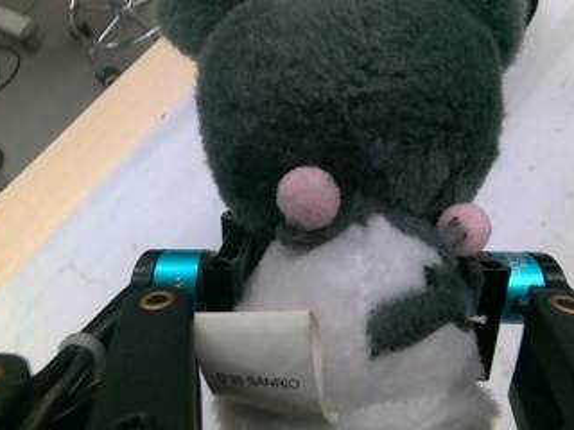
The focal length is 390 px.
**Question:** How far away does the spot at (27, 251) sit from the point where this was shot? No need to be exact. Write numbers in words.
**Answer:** twelve inches

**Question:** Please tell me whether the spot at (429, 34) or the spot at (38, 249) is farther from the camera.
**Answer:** the spot at (38, 249)

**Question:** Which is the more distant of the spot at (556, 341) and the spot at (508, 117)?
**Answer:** the spot at (508, 117)

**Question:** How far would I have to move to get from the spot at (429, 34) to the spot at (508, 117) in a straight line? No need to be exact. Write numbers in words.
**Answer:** twelve inches

